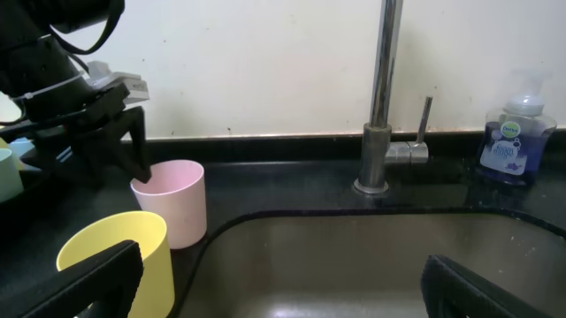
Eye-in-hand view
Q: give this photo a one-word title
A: sink
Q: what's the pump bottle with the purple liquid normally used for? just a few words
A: washing hands
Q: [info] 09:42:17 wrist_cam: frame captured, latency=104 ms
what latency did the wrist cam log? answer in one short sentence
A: the logged latency was 104 ms.
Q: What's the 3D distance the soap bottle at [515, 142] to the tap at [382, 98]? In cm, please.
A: 22
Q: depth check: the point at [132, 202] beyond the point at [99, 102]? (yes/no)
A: yes
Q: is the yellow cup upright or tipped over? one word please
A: upright
